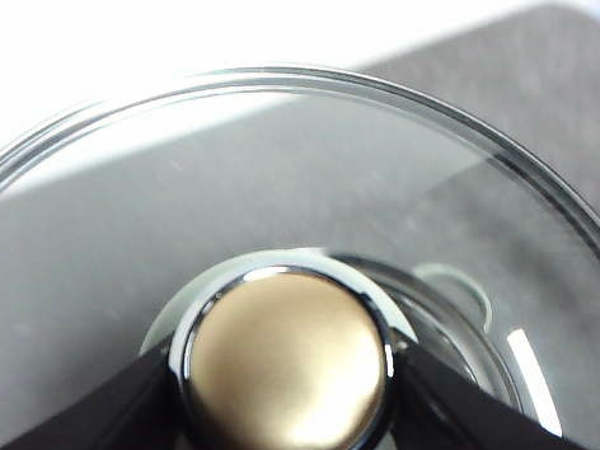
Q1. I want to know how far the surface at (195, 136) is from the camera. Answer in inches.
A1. Approximately 29.4 inches.

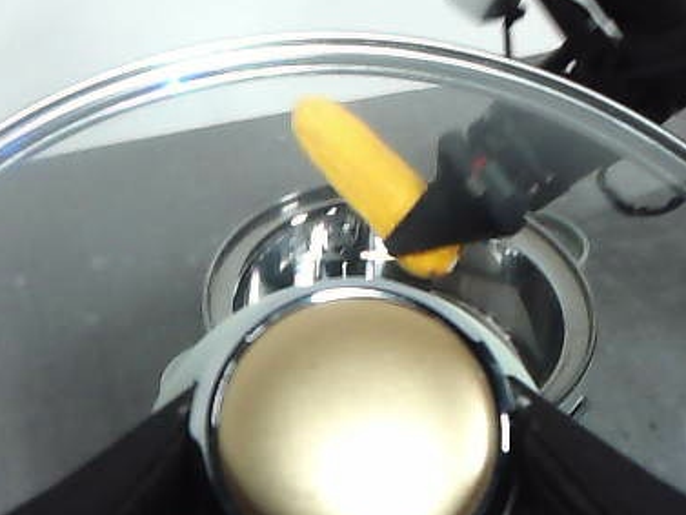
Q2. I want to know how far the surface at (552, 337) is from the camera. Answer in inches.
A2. Approximately 20.9 inches.

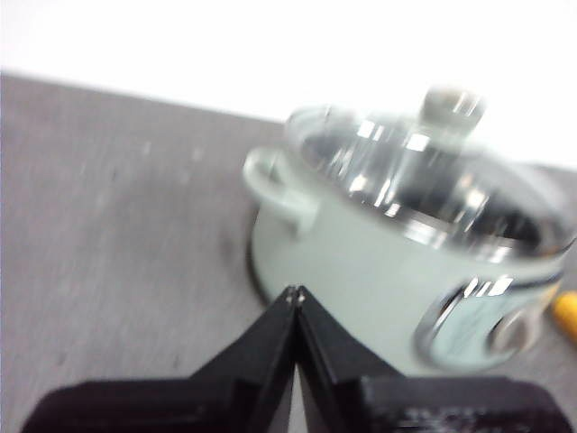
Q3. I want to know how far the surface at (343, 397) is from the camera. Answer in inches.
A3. Approximately 2.6 inches.

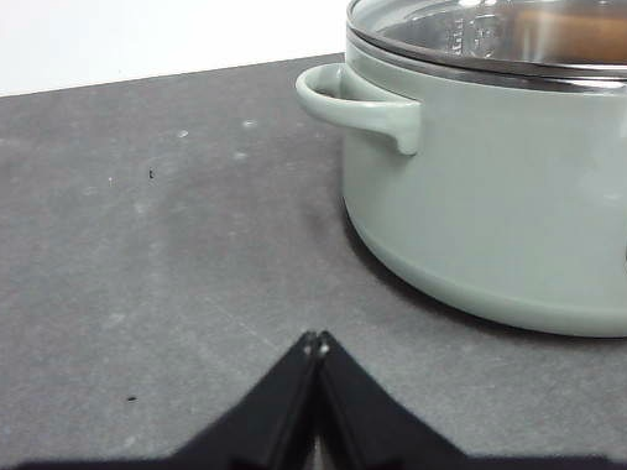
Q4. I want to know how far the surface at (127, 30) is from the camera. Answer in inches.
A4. Approximately 26.8 inches.

